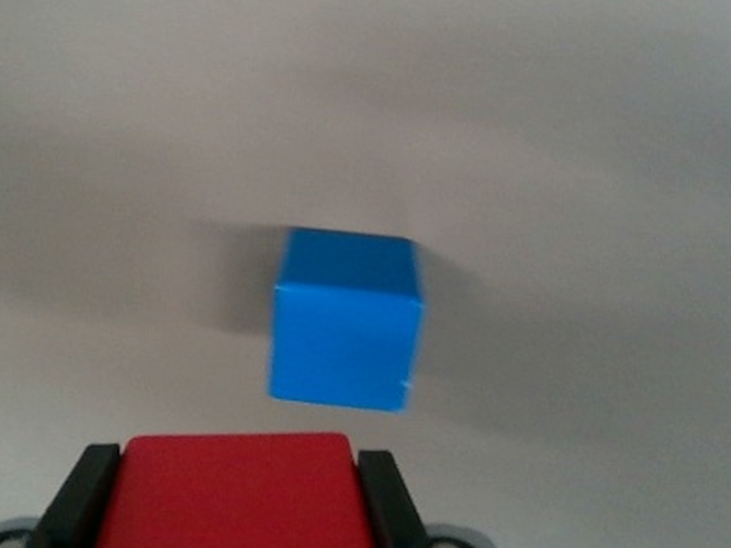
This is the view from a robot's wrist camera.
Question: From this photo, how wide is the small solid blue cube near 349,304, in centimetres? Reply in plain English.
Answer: The small solid blue cube near 349,304 has a width of 4.8 centimetres.

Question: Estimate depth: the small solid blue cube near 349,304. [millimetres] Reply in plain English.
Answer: The small solid blue cube near 349,304 has a depth from the camera of 242 millimetres.

